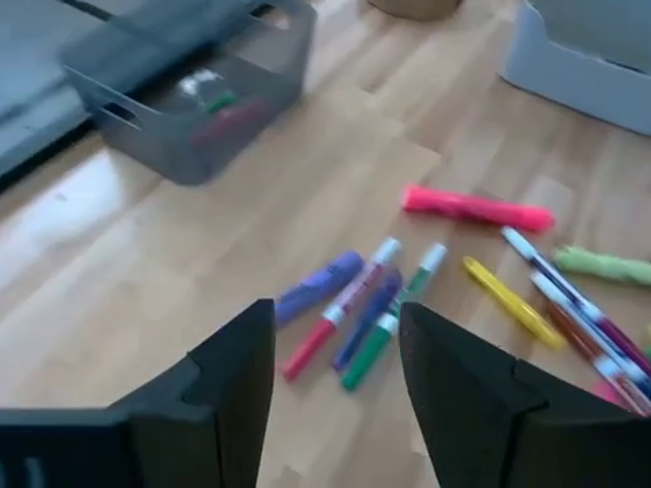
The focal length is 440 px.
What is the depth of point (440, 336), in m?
0.085
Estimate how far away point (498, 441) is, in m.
0.064
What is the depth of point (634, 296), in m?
0.327
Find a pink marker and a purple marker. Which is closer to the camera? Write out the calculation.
Pink marker: at (457, 205), depth ~ 35.4 cm
Purple marker: at (322, 285), depth ~ 30.7 cm
Comparison: 30.7 < 35.4
Answer: purple marker
